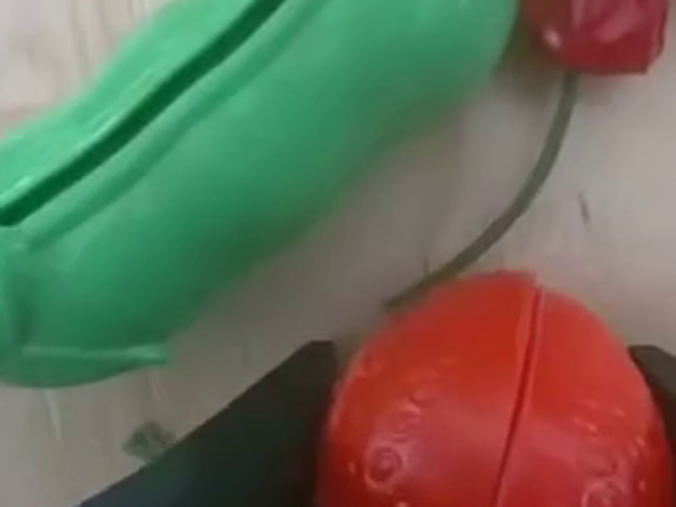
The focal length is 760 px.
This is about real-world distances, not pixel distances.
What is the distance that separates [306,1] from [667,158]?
59 millimetres

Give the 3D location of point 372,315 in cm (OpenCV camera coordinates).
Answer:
(0.5, 0.9, 11.1)

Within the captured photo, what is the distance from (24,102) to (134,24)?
0.065ft

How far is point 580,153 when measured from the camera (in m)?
0.11

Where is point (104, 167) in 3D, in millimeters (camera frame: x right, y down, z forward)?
(-25, -9, 85)

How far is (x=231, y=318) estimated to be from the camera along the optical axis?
0.11 metres

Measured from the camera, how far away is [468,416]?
0.246ft

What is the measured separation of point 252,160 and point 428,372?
30 millimetres

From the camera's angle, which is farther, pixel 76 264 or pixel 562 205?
pixel 562 205

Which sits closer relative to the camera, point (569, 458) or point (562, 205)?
point (569, 458)

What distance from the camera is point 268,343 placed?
113 mm

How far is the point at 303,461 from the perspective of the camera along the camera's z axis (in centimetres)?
7.9

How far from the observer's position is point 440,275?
0.361ft

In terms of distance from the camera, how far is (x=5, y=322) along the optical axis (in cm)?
8.8

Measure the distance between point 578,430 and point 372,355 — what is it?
0.080 ft

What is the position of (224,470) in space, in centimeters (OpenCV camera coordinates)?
(-1.0, 1.9, 6.8)

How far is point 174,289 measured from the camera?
89 millimetres

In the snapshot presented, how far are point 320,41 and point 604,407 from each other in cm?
4.8

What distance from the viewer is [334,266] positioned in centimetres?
11.1

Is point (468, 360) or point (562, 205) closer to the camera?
point (468, 360)
